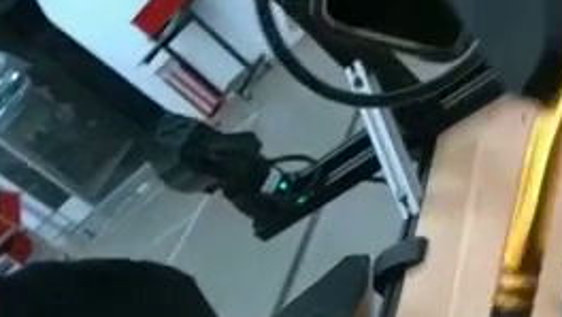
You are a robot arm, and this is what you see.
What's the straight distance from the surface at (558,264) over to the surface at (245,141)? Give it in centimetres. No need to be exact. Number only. 45
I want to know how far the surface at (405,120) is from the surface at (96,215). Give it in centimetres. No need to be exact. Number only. 453
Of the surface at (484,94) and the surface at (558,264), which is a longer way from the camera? surface at (484,94)
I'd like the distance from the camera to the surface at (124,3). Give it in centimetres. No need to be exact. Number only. 519
